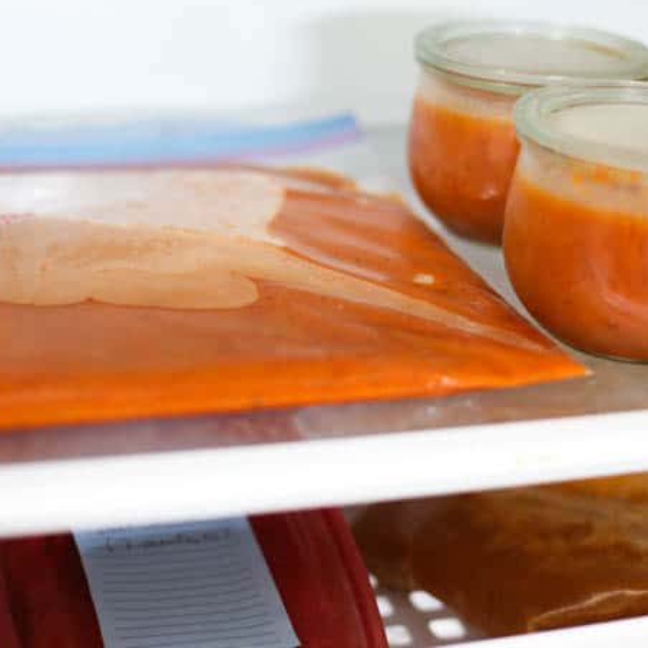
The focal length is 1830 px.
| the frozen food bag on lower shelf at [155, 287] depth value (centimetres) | 57.7 |
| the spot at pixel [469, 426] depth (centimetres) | 56.1 |
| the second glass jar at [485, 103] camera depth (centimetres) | 65.7 |
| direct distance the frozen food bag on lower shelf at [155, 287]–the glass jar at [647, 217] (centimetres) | 15.5 |
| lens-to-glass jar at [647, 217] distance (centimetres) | 57.0 |
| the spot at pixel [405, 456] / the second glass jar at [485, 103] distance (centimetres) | 16.6 |
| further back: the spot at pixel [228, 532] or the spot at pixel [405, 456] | spot at pixel [228, 532] |
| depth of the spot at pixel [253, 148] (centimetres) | 76.9 |
